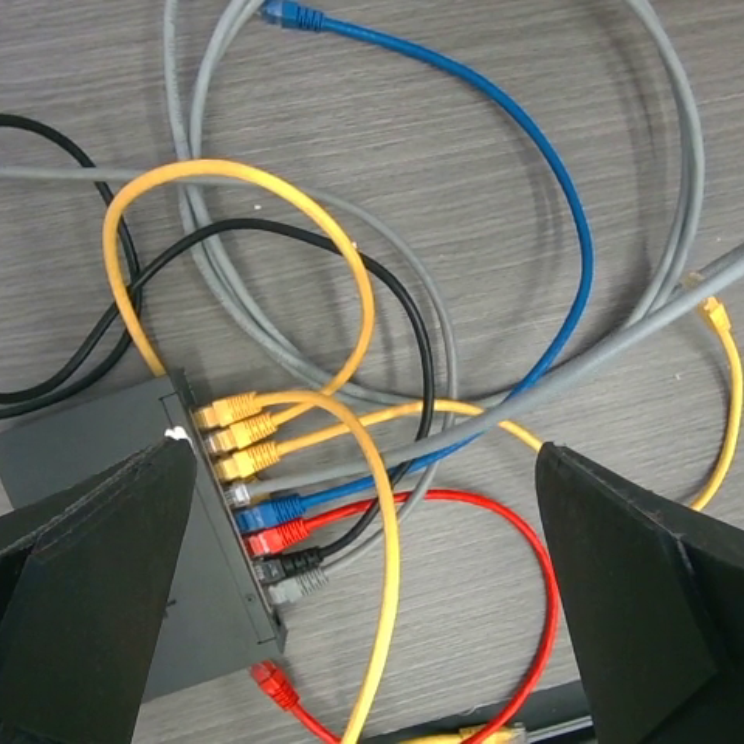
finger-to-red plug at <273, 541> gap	184 millimeters
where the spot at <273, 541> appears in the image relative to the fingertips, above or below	below
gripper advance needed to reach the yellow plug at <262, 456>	85 millimeters
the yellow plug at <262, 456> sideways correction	54 millimeters to the left
